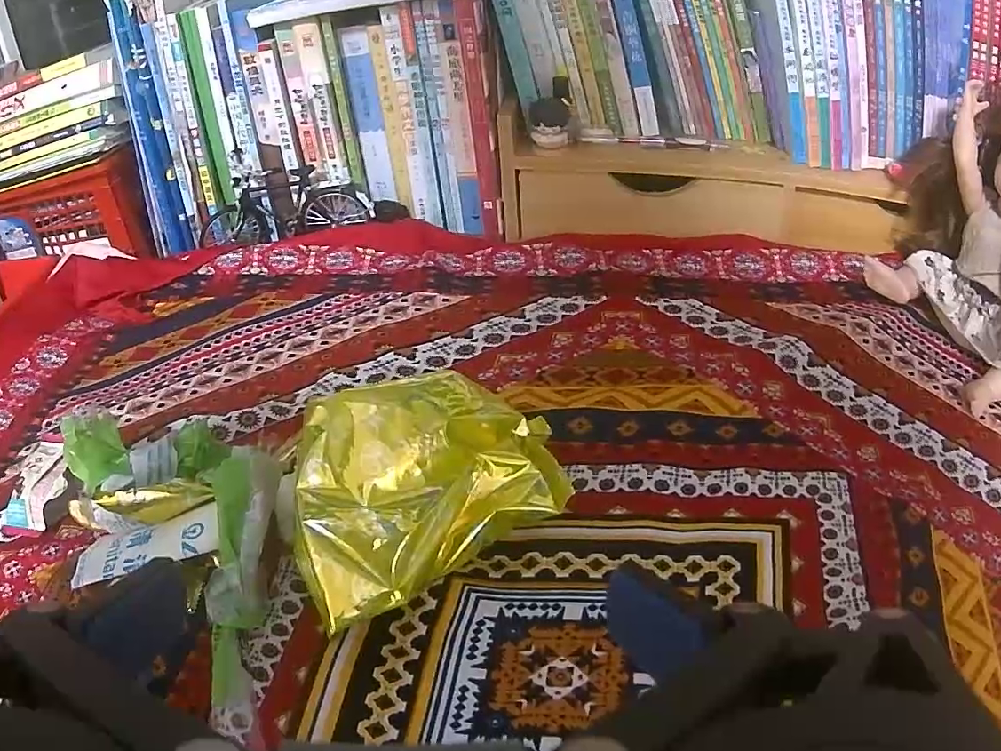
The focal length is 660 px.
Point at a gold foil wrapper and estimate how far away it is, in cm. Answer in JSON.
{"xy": [412, 475], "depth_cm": 34.5}
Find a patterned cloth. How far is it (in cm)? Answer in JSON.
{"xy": [763, 431], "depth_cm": 37.7}
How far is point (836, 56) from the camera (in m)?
0.405
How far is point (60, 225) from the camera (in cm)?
63.8
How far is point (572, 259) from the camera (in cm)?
54.3
